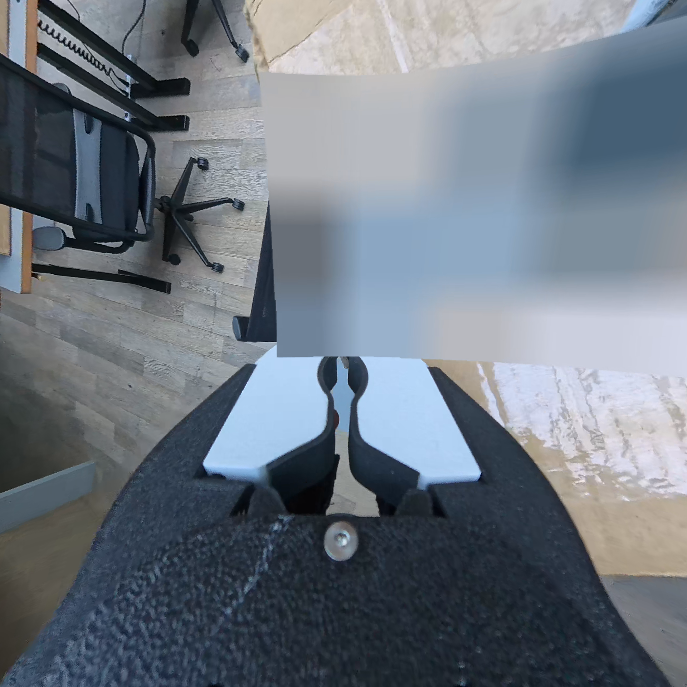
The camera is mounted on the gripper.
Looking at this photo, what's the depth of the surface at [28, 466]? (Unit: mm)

3138 millimeters

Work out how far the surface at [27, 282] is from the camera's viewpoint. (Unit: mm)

1294 millimeters

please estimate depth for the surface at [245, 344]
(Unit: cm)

176.8 centimeters

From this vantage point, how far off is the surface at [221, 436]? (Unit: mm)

70 millimeters

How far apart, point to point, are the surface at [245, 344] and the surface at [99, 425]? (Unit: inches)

71.2 inches

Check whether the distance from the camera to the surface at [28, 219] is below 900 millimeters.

nope

